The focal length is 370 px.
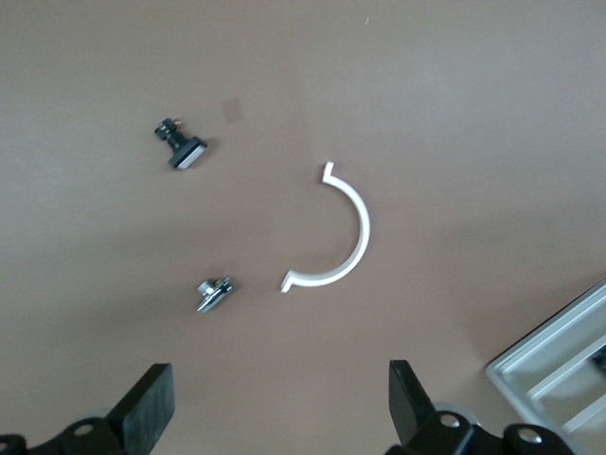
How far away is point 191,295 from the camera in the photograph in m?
0.546

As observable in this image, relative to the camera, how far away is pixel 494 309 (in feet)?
1.903

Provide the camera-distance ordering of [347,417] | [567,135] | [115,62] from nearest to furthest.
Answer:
1. [115,62]
2. [567,135]
3. [347,417]

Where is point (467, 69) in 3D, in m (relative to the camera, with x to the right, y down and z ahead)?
(0.224, -0.225, 0.506)

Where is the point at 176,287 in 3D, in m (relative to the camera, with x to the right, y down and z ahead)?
(-0.192, 0.083, 0.543)

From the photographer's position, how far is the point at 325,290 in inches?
21.94

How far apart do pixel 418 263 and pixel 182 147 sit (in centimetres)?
37.8

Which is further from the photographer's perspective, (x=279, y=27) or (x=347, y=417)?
(x=347, y=417)

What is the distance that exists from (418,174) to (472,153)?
0.083 meters

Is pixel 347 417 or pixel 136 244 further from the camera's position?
pixel 347 417

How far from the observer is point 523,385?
1.819ft

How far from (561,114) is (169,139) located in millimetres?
555

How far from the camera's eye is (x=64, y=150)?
49.7cm

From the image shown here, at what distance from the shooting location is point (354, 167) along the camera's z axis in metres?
0.524

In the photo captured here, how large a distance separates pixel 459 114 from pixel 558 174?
18.0 centimetres

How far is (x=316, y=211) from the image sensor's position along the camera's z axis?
53.3cm

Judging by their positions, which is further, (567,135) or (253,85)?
(567,135)

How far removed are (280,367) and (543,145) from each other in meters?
0.517

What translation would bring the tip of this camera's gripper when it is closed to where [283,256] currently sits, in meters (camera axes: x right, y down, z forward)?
(-0.023, -0.026, 0.379)

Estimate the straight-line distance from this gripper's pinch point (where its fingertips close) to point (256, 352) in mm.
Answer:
430

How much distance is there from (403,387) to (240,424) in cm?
55.3

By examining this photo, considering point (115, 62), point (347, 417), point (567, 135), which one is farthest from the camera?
point (347, 417)

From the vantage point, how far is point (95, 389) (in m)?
0.565

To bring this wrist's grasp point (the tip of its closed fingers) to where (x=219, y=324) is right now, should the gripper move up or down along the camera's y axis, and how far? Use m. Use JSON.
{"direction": "down", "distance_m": 0.079}

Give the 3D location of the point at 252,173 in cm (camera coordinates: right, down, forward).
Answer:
(-7.6, -8.1, 51.7)

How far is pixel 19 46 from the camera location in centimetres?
47.0

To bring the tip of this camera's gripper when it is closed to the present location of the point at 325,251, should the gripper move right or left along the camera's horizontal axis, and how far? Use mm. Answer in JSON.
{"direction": "right", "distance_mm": 39}
